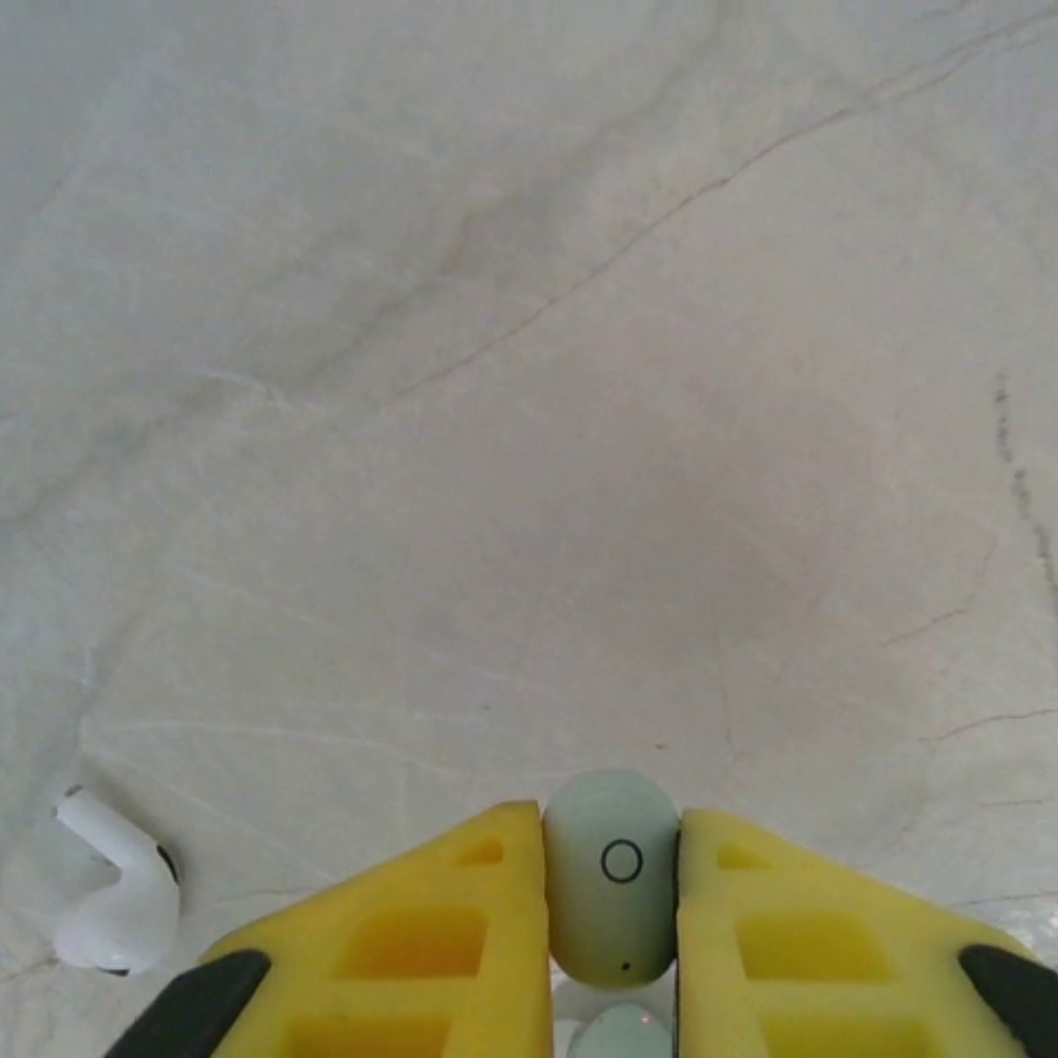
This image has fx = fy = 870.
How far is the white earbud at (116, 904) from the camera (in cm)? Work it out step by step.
Real size: about 2.5 cm
Edge pixels: (115, 973), (118, 814)
Apparent size = sqrt((118 - 115)^2 + (973 - 814)^2) = 159 px
Distance = focal length * real size / apparent size = 870 * 2.5 / 159 = 13.7 cm
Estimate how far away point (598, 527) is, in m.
0.134
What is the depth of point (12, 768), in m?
0.158
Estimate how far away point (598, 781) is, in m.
0.087
